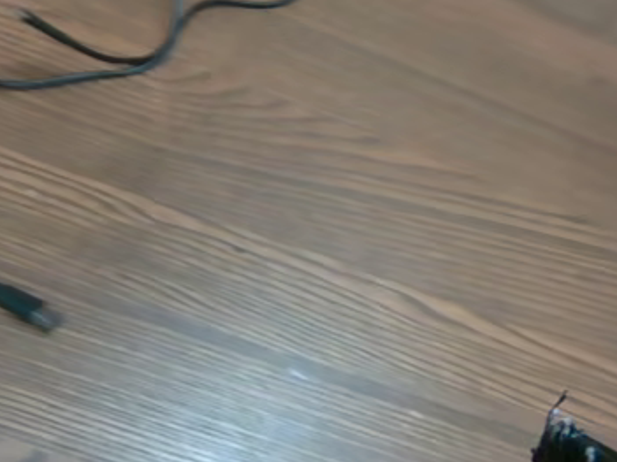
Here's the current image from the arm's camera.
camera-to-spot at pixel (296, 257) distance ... 37.9 cm.
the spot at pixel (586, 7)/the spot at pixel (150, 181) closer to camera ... The spot at pixel (150, 181).
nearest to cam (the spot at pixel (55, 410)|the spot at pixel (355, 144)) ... The spot at pixel (55, 410).
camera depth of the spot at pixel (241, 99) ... 42.6 cm.
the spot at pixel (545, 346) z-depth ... 41.3 cm.
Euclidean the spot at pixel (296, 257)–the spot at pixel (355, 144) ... 11.3 cm.
